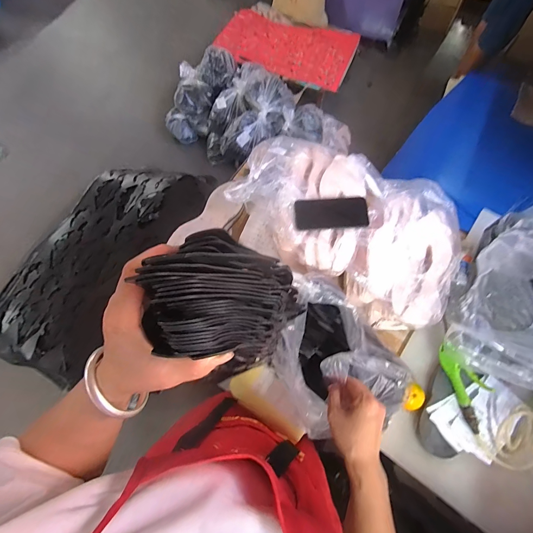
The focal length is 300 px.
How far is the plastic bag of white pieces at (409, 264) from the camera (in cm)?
72.6
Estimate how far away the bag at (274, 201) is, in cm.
74.7
